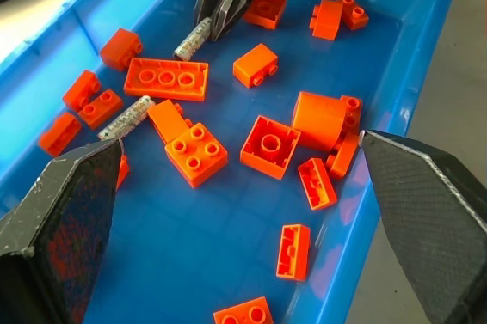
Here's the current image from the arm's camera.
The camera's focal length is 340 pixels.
What's the depth to the square orange brick, in mm? A rough figure will do. Number only. -> 216
is the square orange brick thinner than 15 mm across -> no
